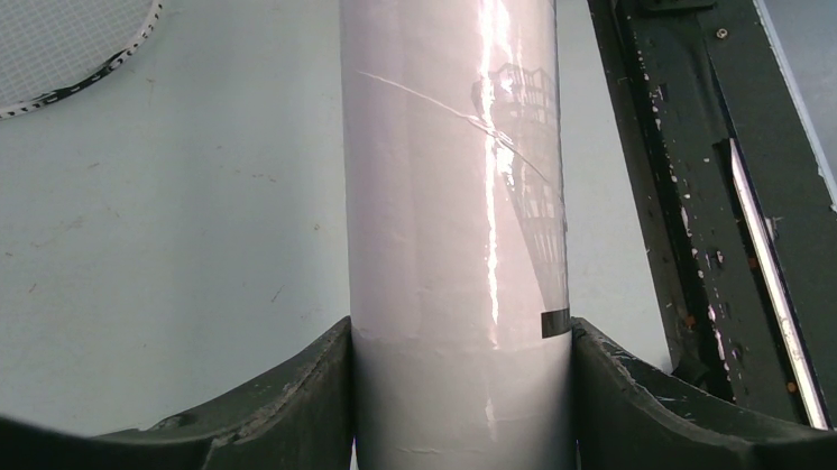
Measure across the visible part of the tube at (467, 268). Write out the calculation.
True size ≈ 5.3 cm
Edge pixels: (350, 273), (564, 264)
Apparent size = √((564 − 350)² + (273 − 264)²) = 214 px
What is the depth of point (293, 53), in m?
0.425
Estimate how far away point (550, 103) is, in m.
0.120
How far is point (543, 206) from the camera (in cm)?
11.6
